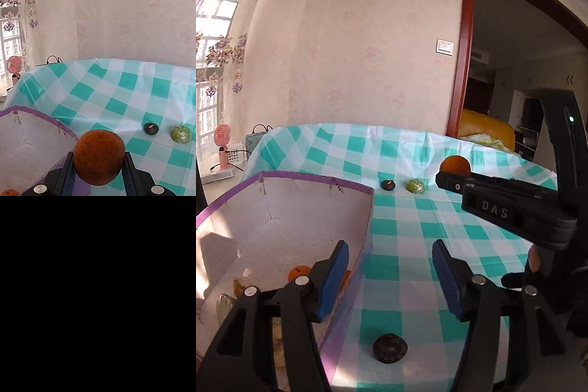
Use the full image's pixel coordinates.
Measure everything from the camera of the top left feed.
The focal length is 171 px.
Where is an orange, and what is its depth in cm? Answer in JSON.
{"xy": [99, 157], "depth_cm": 10.0}
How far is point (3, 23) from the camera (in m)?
0.865
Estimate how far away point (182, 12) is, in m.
0.658
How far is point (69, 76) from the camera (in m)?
0.513
